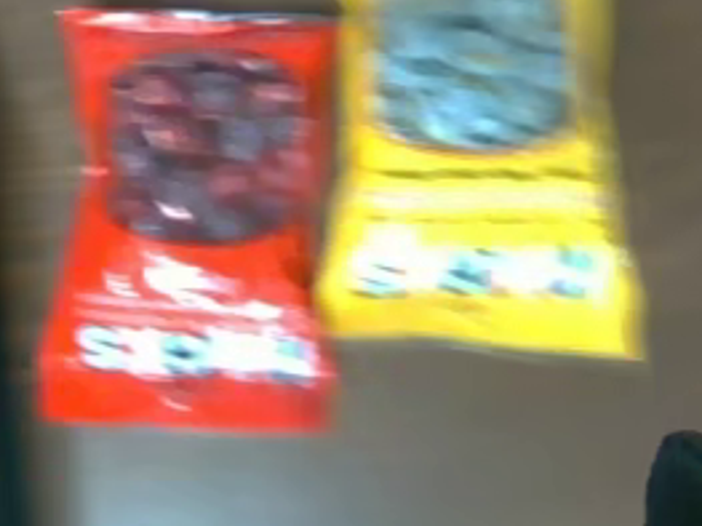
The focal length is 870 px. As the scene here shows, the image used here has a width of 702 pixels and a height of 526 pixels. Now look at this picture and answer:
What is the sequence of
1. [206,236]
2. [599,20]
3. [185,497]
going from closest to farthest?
[206,236] → [185,497] → [599,20]

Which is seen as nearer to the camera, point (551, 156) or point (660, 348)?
point (551, 156)

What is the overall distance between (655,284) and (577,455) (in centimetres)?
7.3

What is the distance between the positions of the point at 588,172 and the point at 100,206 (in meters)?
0.184

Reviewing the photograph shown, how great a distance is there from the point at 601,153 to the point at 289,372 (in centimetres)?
15.3

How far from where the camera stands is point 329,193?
0.342 m

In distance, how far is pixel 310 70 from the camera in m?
0.337

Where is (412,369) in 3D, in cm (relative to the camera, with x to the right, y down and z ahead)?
(2.3, 4.1, 35.2)

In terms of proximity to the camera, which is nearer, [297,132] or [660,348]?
[297,132]

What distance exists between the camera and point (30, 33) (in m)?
0.360

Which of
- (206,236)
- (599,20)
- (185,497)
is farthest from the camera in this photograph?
(599,20)

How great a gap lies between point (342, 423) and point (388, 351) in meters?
0.033

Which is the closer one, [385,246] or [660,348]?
[385,246]

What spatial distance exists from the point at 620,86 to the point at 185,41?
177 millimetres

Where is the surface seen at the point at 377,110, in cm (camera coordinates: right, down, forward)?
(0.9, -5.8, 33.0)

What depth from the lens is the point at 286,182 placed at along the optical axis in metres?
0.332

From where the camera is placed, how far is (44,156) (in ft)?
1.165

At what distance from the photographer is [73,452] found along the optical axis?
0.345 m

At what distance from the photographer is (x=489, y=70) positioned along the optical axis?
1.102 feet

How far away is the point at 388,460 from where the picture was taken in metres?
0.349

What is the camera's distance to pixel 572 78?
33.9cm

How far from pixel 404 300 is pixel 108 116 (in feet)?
0.442

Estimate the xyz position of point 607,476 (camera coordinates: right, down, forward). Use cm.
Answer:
(9.5, 8.0, 35.1)
